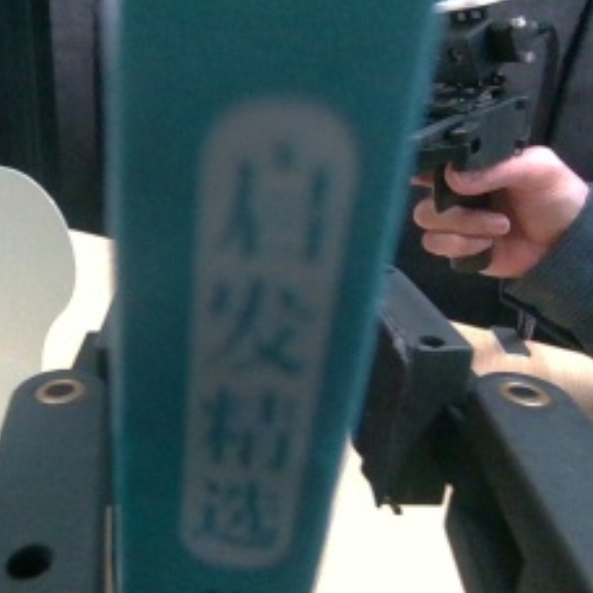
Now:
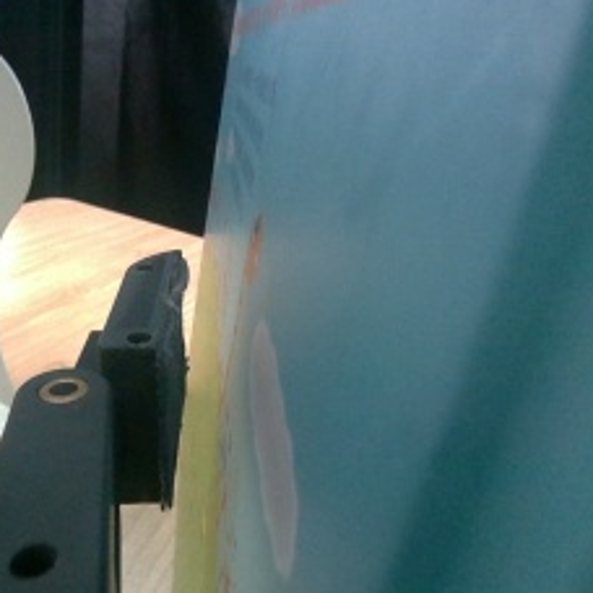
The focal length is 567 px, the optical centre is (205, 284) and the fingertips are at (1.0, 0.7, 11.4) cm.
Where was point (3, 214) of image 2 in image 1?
[44, 296]
